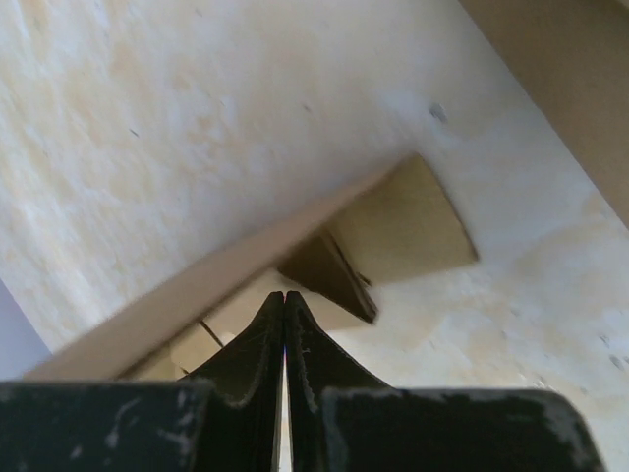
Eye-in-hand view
| point [259, 287] vs point [538, 211] farther | Point [259, 287] |
| point [164, 189] distance to camera | 21.8 centimeters |
| foreground pick, point [106, 87] vs point [14, 275] | Point [106, 87] |
| farther from camera (point [380, 363] vs point [516, 72]) | Point [380, 363] |
